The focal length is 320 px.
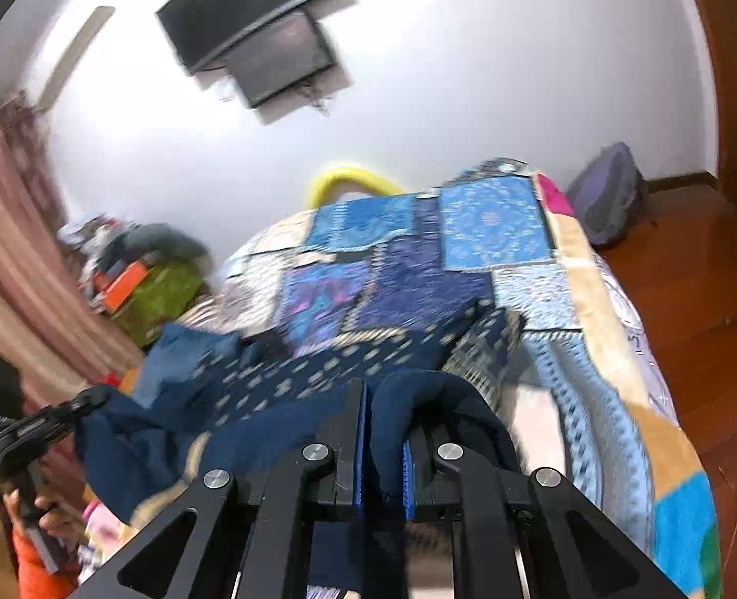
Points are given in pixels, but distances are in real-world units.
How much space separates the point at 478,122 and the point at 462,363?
1217 millimetres

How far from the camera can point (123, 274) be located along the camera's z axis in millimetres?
1205

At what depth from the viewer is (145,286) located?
1320 millimetres

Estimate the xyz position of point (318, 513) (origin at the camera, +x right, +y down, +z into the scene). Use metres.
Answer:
(-0.013, 0.052, 0.064)

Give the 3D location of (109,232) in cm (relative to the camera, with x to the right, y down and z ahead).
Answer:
(-138.9, -37.7, 125.9)

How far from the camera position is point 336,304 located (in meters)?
0.492

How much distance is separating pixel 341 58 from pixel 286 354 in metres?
1.135

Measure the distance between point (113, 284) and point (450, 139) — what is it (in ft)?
5.562

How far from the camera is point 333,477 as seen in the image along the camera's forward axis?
7.2 centimetres

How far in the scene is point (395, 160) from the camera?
1271mm

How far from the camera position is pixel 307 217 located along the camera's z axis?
28.93 inches

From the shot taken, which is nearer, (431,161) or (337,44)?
(337,44)

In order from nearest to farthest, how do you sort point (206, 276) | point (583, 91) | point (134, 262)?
point (583, 91) < point (134, 262) < point (206, 276)

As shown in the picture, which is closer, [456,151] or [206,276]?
[456,151]

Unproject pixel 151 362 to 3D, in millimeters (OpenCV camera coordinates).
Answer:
(-401, 112, 479)

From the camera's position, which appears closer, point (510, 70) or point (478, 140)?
point (510, 70)

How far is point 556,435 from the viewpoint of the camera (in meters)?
0.213

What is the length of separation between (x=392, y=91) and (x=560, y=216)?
89.8 centimetres

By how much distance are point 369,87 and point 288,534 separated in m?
1.346

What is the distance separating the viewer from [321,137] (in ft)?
3.992

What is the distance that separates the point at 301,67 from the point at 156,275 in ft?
3.992

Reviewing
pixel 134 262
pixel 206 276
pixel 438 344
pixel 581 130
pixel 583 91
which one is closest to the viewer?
pixel 438 344

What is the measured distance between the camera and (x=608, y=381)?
0.299m
